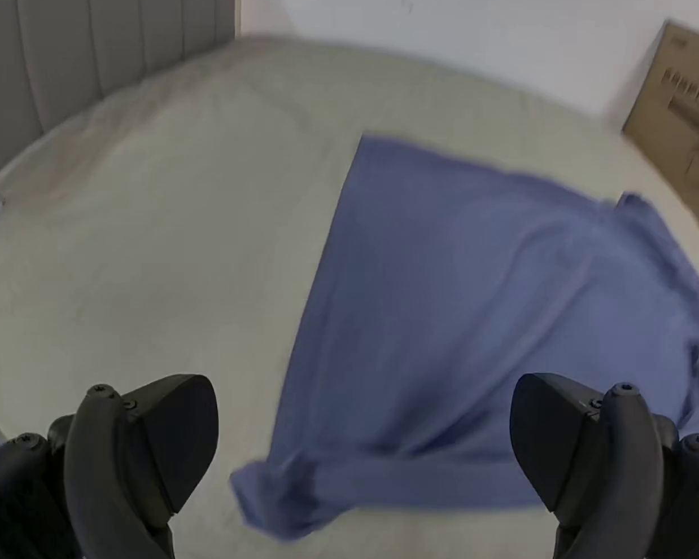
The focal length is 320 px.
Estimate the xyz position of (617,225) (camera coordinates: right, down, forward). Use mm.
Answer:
(412, -65, 373)

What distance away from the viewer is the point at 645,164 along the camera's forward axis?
639 mm

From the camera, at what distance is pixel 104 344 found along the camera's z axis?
0.705 ft

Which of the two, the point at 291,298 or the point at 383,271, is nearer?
the point at 291,298

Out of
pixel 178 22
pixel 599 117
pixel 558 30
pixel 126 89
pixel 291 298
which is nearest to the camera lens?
pixel 291 298

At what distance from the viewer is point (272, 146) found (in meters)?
0.40

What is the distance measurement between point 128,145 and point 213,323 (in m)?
0.34

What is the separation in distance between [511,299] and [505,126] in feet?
1.50

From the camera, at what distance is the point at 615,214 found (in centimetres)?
39.2

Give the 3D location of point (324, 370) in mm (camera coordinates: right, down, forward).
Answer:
(-19, 68, 234)

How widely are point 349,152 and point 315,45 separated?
65.4 cm

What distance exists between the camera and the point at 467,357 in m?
0.25

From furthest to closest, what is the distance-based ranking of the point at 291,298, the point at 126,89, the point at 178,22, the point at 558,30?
the point at 558,30 → the point at 178,22 → the point at 126,89 → the point at 291,298

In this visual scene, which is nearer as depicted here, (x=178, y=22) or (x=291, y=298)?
(x=291, y=298)

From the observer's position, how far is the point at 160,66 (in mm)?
589

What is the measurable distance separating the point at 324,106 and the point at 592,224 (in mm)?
471

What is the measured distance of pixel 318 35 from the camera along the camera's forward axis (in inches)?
33.78

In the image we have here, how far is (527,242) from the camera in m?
0.33

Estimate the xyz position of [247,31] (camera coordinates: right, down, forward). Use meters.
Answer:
(-0.385, -0.867, 0.870)

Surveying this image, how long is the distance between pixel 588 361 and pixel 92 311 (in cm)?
45.6

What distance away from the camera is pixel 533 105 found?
0.70m

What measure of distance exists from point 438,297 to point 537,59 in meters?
1.02

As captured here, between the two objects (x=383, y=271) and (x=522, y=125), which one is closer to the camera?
(x=383, y=271)
